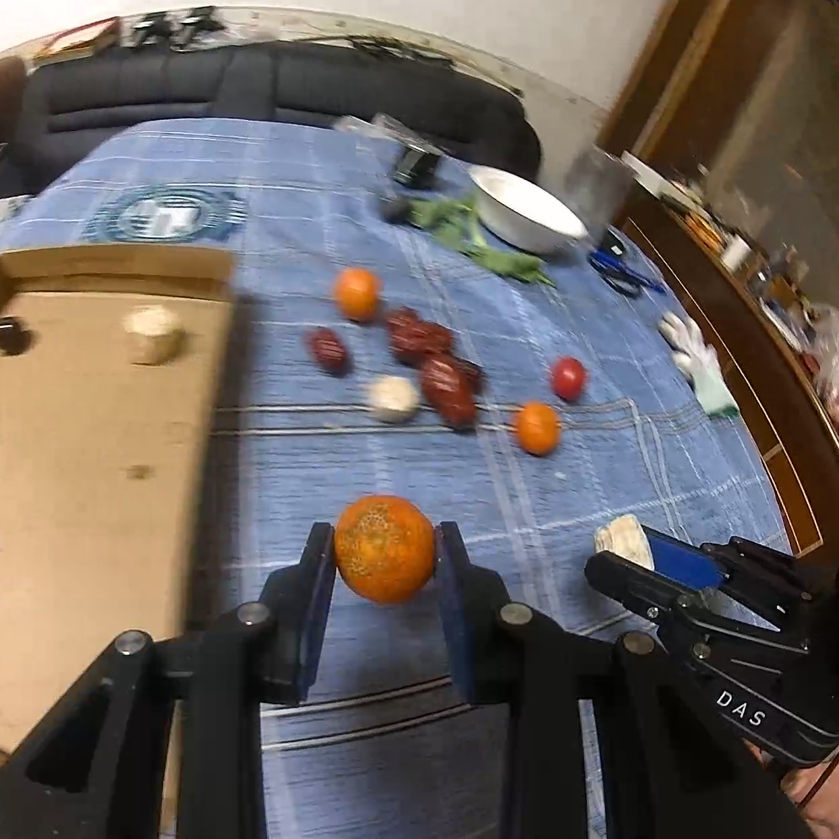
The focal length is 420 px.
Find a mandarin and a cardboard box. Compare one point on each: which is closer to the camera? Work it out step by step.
Mandarin: pixel (384, 547), depth ≈ 10.3 cm
Cardboard box: pixel (30, 474), depth ≈ 15.0 cm
Comparison: 10.3 < 15.0
Answer: mandarin
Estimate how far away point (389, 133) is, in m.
0.77
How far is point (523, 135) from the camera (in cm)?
103.6
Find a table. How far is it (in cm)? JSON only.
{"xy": [591, 474], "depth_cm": 25.6}
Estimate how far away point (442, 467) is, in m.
0.23
